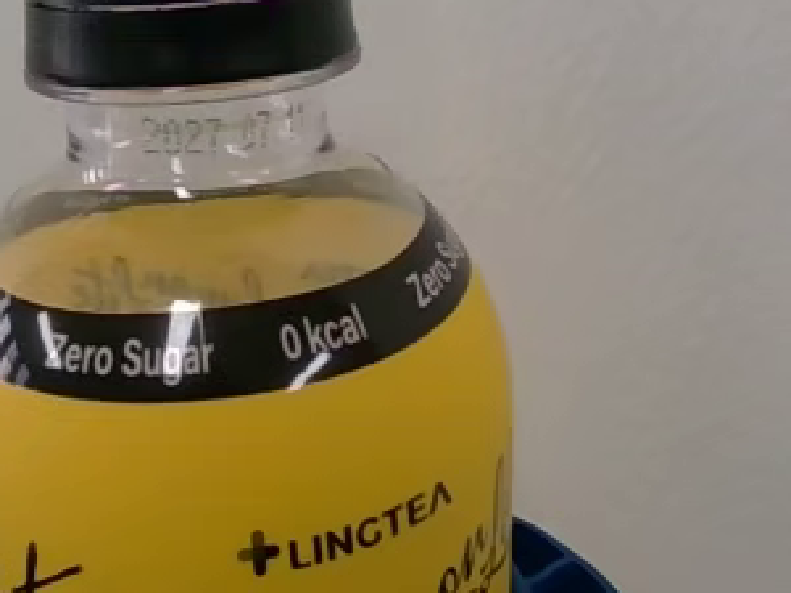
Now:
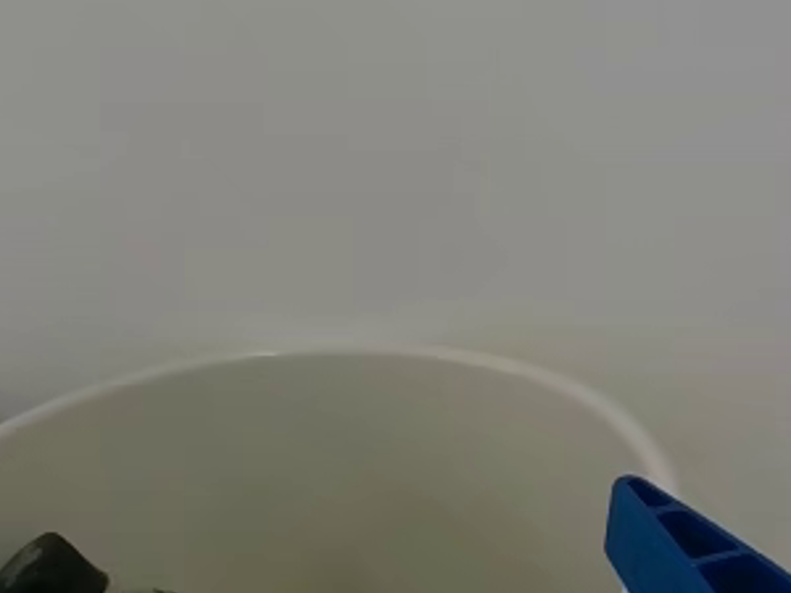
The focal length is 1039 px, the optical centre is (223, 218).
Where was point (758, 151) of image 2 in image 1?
out of view
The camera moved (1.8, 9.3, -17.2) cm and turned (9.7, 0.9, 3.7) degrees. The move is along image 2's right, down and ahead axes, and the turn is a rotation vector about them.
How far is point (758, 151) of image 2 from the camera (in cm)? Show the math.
Same point in image 1: out of view, so can't triangulate
Depth by eye: about 30.7 cm
